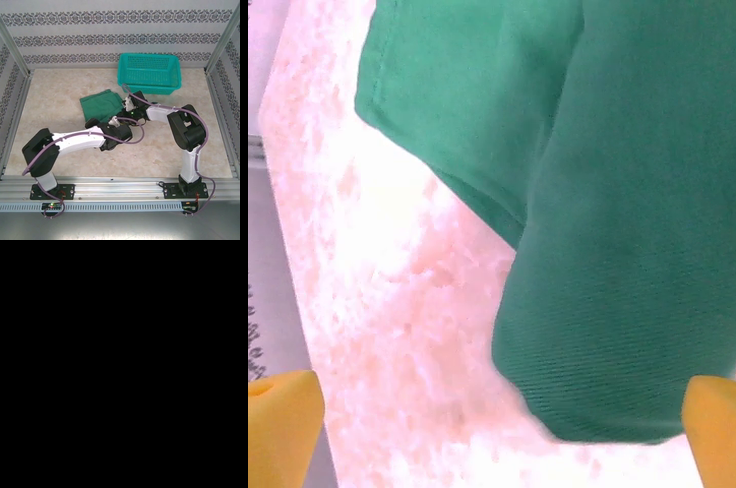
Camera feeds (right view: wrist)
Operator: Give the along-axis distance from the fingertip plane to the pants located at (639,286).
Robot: 3.4 centimeters
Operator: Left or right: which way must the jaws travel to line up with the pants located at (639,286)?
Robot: Right
